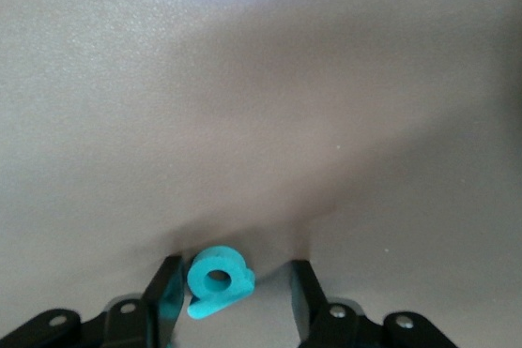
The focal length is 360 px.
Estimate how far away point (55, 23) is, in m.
0.127
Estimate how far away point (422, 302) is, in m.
0.155
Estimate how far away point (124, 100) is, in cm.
13.4
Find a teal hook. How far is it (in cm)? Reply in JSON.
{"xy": [221, 279], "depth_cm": 15.3}
